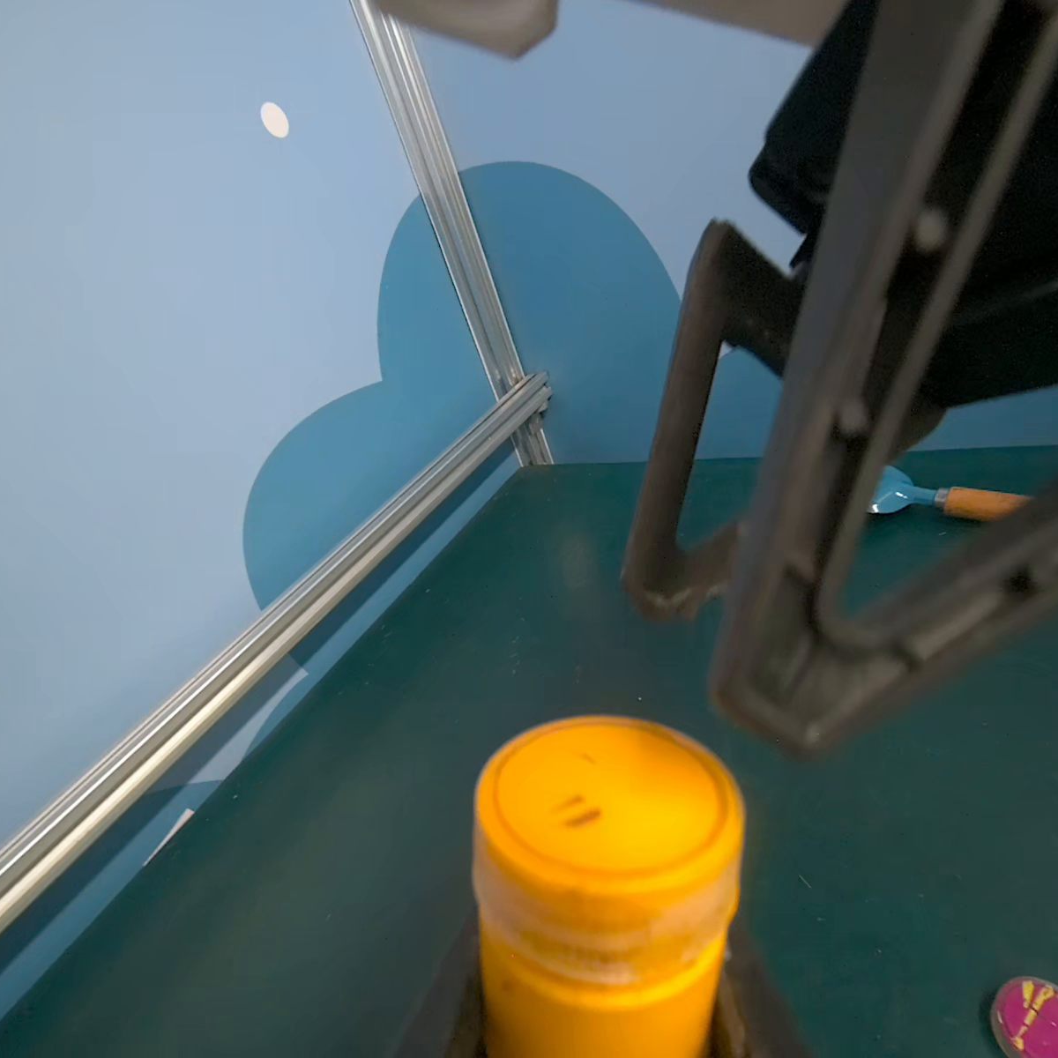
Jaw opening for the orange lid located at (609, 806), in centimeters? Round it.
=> 3
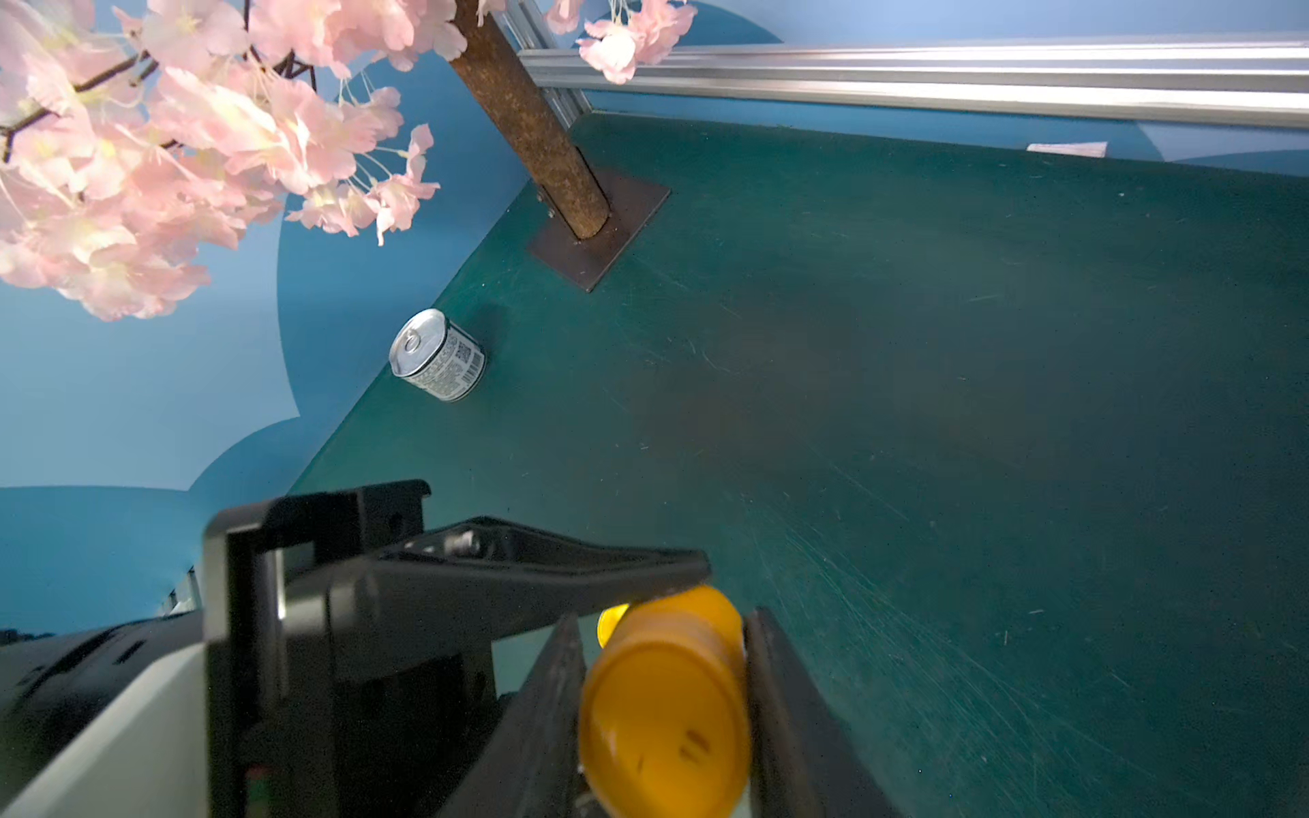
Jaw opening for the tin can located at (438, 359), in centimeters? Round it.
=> 10
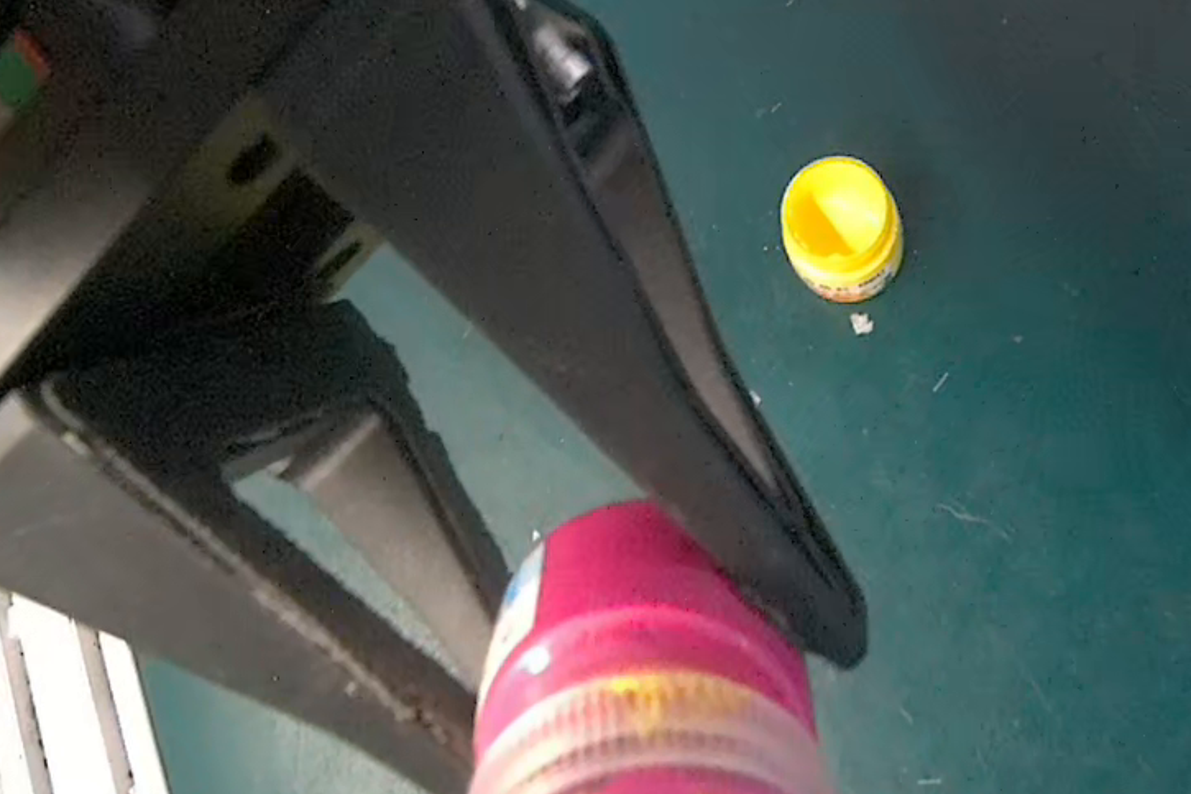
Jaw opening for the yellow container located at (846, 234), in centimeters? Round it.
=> 3
